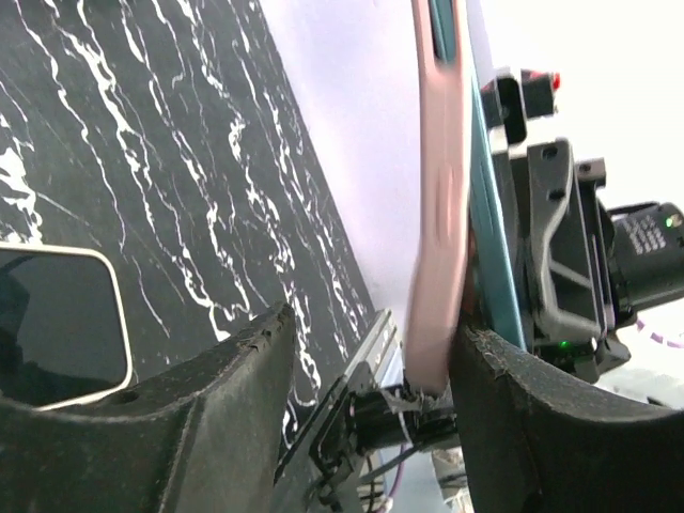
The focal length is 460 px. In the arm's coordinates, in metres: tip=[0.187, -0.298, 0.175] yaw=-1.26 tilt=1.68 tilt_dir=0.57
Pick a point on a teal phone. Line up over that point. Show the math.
Teal phone: at (490, 214)
Going straight down, the gripper lands at: (3, 434)
Offset right in the picture ≈ -0.021 m (as if seen from straight overhead; perspective puts the point's pixel right of the landing spot)
Offset up in the picture ≈ -0.002 m
Picture right, in the arm's axes = (cos(yaw), sin(yaw)) = (cos(-1.26), sin(-1.26)) = (0.306, -0.952)
Picture up, in the arm's axes = (-sin(yaw), cos(yaw)) = (0.952, 0.306)
Move = offset right × picture right + offset up × picture up = -0.021 × (0.306, -0.952) + (-0.002) × (0.952, 0.306) = (-0.008, 0.019) m
Goal = tip + move = (0.187, -0.298) + (-0.008, 0.019) = (0.179, -0.279) m
Length of the move = √((-0.008)² + 0.019²) = 0.021 m
Lined up already (within 0.02 m)? 0.021 ≥ 0.02, so no
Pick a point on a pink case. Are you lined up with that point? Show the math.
Pink case: at (439, 192)
Going straight down, the gripper lands at: (3, 434)
Offset right in the picture ≈ -0.036 m (as if seen from straight overhead; perspective puts the point's pixel right of the landing spot)
Offset up in the picture ≈ -0.007 m (as if seen from straight overhead; perspective puts the point's pixel above the landing spot)
Picture right, in the arm's axes = (cos(yaw), sin(yaw)) = (cos(-1.26), sin(-1.26)) = (0.306, -0.952)
Picture up, in the arm's axes = (-sin(yaw), cos(yaw)) = (0.952, 0.306)
Move = offset right × picture right + offset up × picture up = -0.036 × (0.306, -0.952) + (-0.007) × (0.952, 0.306) = (-0.018, 0.032) m
Goal = tip + move = (0.187, -0.298) + (-0.018, 0.032) = (0.169, -0.266) m
Length of the move = √((-0.018)² + 0.032²) = 0.037 m
Lined up (within 0.02 m)? 0.037 ≥ 0.02, so no
